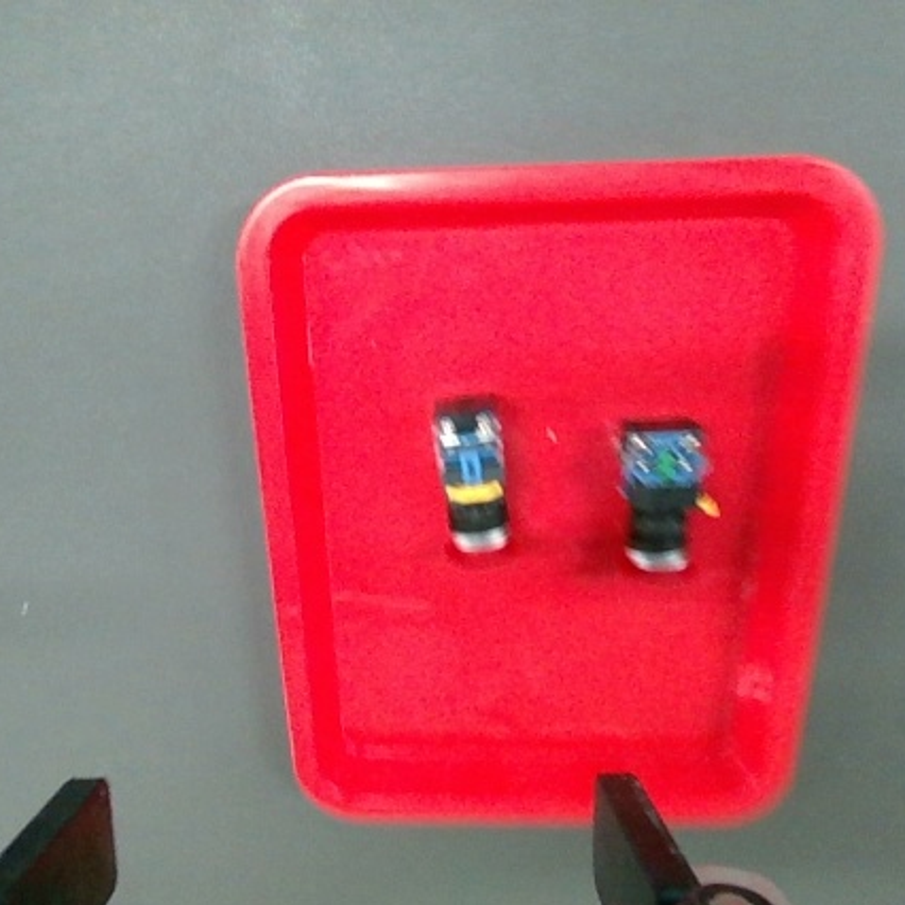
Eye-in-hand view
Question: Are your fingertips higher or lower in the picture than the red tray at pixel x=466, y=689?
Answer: lower

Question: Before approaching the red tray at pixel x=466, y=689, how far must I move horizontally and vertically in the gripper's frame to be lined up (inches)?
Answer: right: 1.6 inches, then down: 2.2 inches

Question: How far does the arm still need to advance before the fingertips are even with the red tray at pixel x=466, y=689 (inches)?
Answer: about 11.2 inches

